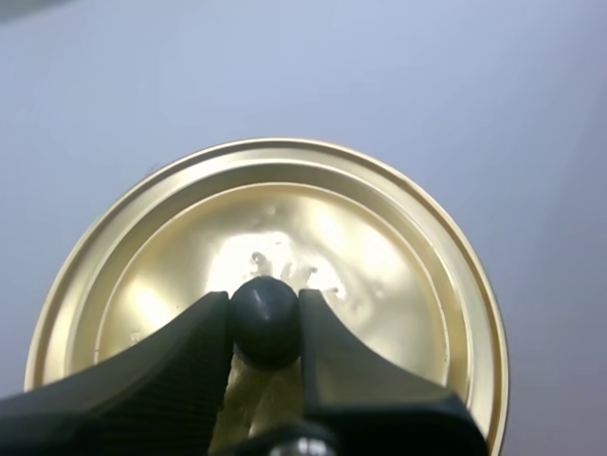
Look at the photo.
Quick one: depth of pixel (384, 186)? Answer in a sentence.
It's 0.145m away.
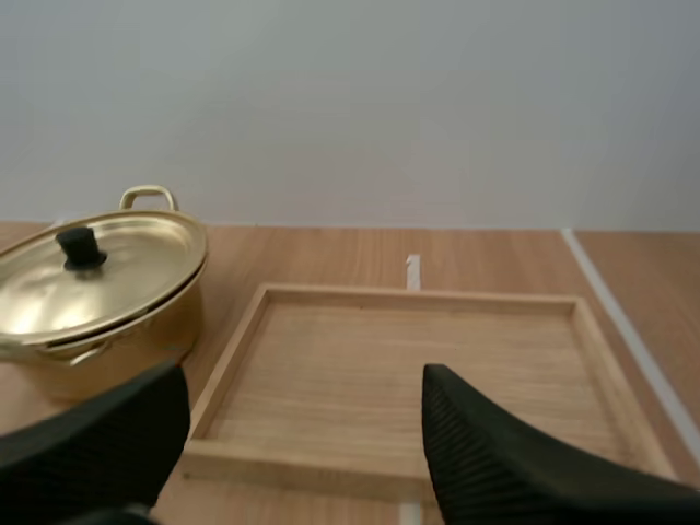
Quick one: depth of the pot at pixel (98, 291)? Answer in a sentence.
It's 0.277m away.
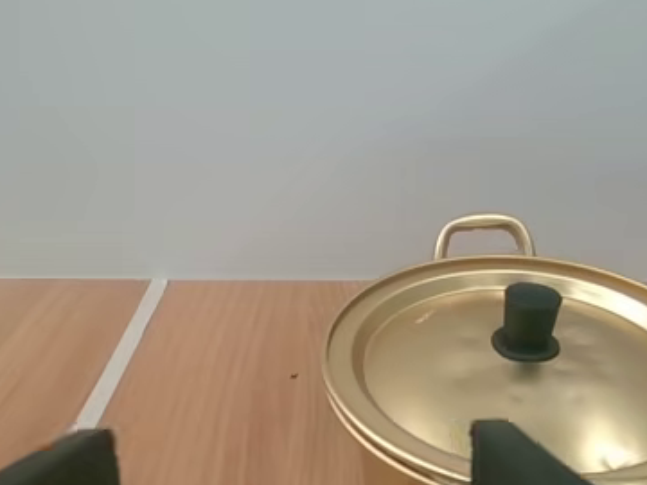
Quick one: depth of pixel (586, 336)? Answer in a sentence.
It's 0.289m away.
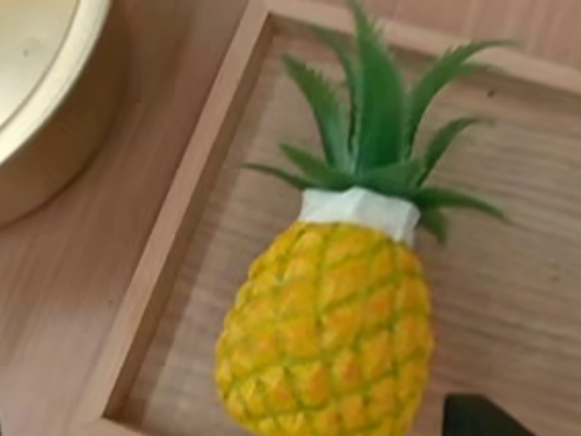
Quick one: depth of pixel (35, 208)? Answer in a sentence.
It's 0.295m away.
